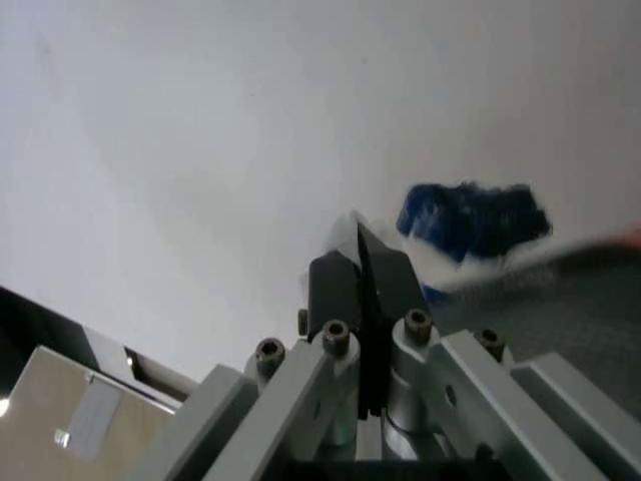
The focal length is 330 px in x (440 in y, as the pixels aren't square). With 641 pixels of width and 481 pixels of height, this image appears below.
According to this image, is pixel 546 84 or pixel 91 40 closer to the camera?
pixel 546 84

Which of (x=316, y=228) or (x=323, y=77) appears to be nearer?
(x=323, y=77)

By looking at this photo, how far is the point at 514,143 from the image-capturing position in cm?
34.4

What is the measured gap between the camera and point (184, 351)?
0.791 meters

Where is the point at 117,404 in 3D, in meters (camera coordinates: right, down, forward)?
(-1.189, 0.727, 1.930)

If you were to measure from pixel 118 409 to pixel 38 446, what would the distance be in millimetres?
397

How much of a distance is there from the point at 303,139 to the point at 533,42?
248 mm

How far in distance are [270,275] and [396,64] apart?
0.331 meters

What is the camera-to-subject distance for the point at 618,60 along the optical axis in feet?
0.934

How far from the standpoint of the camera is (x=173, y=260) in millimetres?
615

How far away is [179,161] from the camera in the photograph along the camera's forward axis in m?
0.488

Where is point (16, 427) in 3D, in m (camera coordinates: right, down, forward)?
(-1.680, 0.778, 1.811)

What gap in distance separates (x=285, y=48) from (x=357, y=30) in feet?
0.266

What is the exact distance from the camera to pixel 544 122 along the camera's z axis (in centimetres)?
32.5

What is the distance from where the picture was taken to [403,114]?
362 millimetres

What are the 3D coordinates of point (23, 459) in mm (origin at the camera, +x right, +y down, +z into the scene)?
(-1585, 882, 1751)

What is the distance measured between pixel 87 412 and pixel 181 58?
82.99 inches

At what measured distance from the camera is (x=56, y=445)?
1.798 meters

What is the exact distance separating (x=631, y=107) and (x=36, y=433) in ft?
8.408

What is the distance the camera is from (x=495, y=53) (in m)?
0.307
